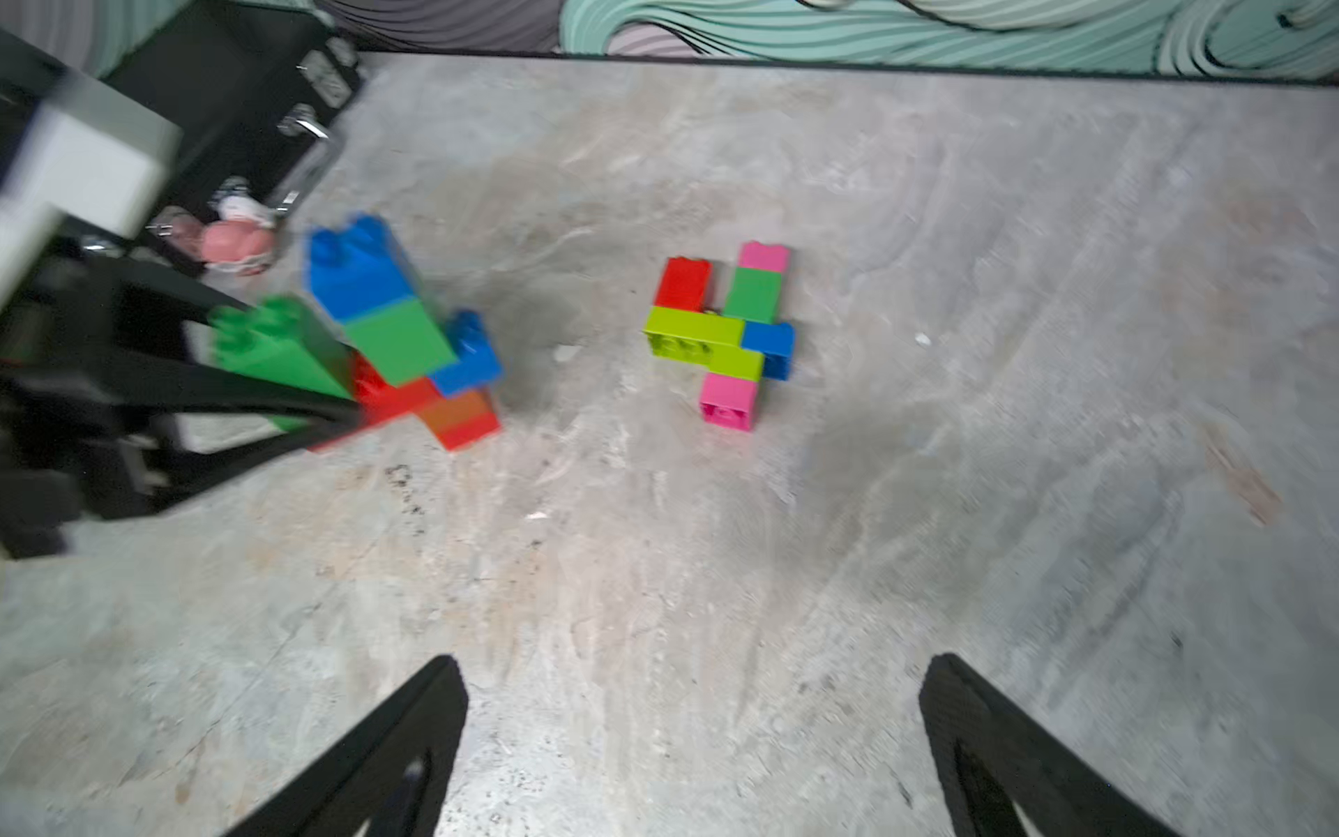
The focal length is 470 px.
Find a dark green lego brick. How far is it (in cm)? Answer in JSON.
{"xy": [397, 335], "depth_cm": 21.0}
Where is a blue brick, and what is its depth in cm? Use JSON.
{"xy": [769, 338], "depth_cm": 30.3}
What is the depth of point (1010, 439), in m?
0.293
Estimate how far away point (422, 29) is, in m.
0.558
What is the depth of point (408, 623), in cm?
28.8
